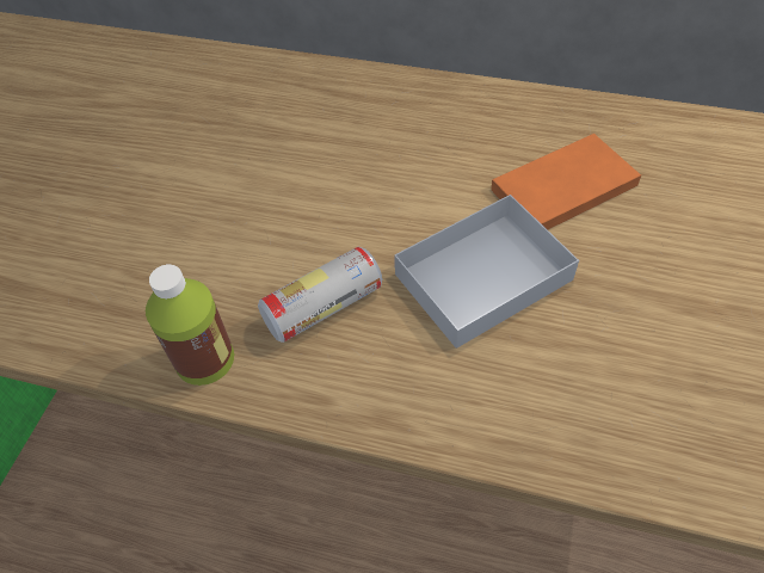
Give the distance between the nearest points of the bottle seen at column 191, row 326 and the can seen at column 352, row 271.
Around 0.043 meters
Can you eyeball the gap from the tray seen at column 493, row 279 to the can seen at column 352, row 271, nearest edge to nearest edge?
Around 0.026 meters
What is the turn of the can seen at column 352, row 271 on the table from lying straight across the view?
Around 34 deg
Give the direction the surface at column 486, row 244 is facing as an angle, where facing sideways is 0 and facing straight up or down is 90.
Around 90 deg
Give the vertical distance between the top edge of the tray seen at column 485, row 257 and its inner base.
Around 0.035 meters
